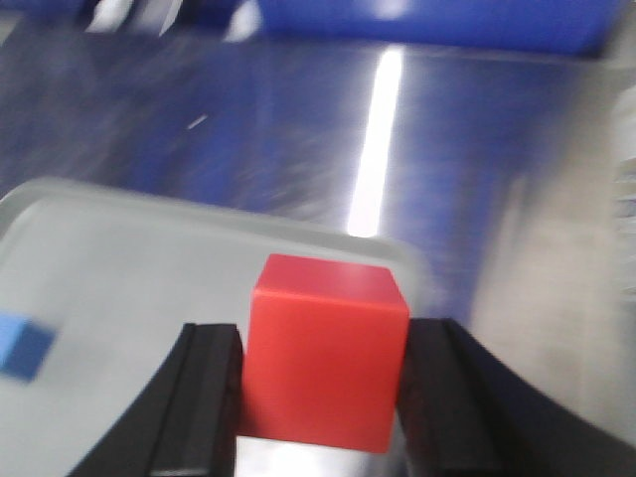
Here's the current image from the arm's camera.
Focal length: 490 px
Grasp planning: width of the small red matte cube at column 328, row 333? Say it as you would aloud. three centimetres
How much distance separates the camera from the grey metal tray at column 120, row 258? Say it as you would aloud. thirty-six centimetres
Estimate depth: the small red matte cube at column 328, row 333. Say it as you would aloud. ten centimetres
